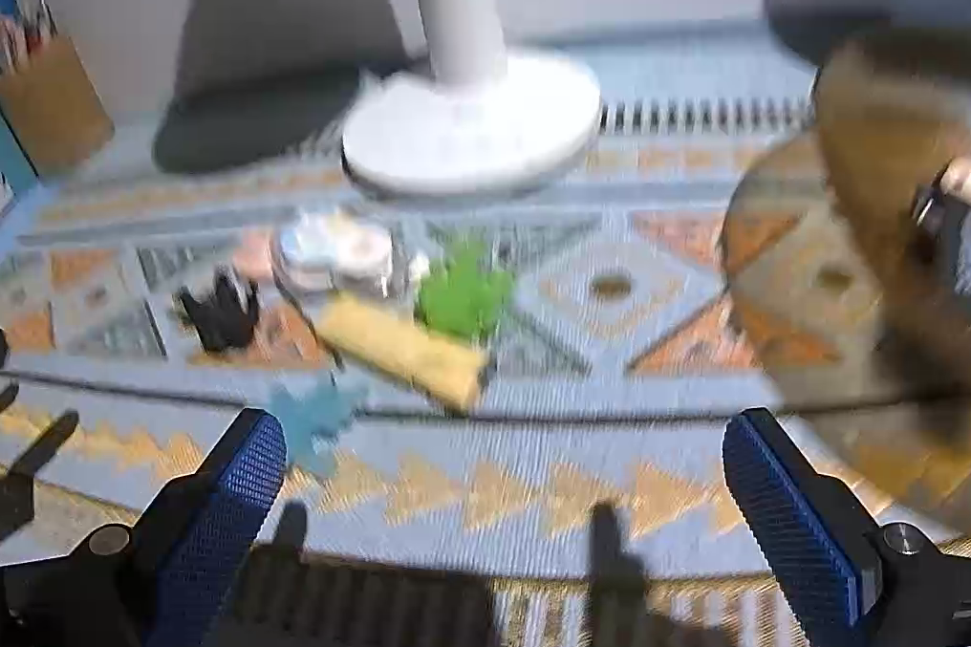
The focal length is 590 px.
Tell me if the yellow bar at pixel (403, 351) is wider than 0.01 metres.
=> Yes
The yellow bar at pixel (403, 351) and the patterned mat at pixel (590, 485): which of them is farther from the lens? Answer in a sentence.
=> In this photo, of the yellow bar at pixel (403, 351) and the patterned mat at pixel (590, 485), the more distant one is the yellow bar.
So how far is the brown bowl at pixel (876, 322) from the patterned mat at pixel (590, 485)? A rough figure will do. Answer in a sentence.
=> Measured point to point, the brown bowl at pixel (876, 322) and the patterned mat at pixel (590, 485) are 0.13 metres apart.
